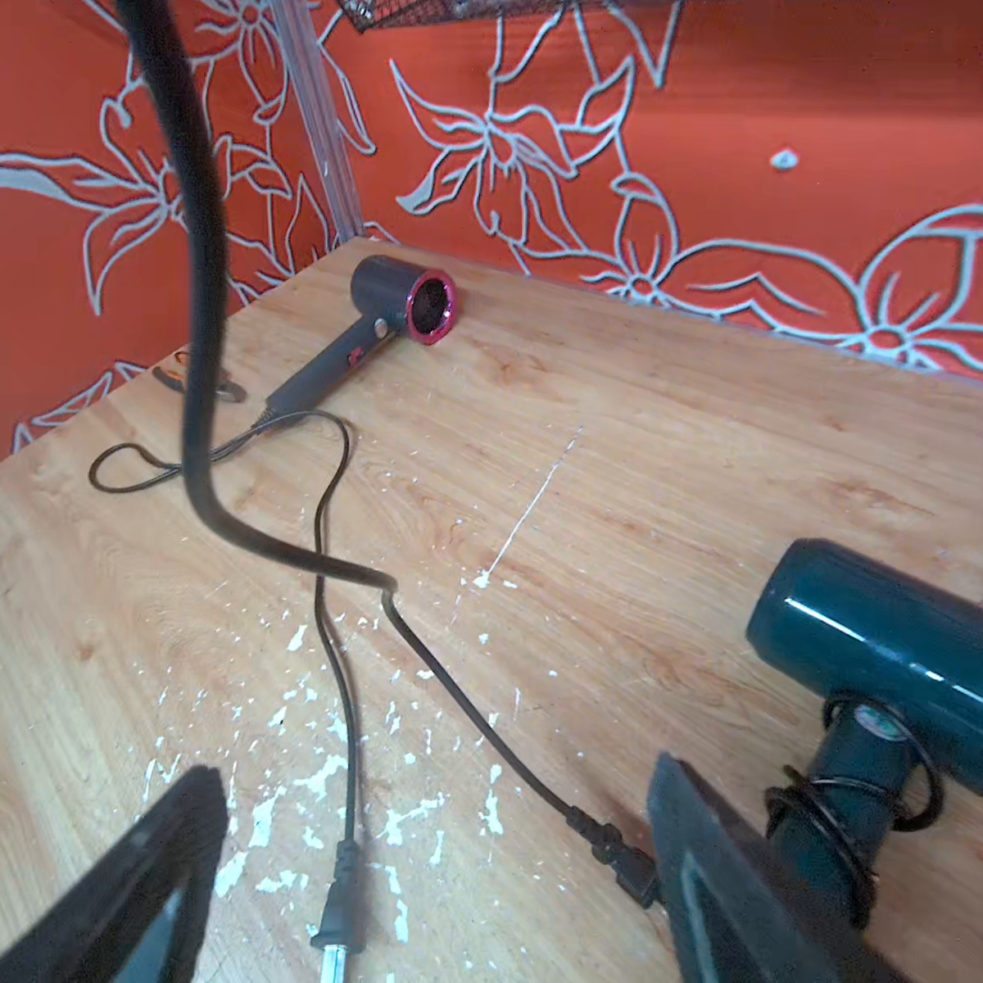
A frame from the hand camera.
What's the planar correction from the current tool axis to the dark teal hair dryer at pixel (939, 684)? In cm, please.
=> 22.1 cm to the right, then 9.7 cm down
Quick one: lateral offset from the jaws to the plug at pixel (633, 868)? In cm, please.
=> 9.0 cm to the right
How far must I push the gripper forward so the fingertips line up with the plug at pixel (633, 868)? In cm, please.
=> around 9.4 cm
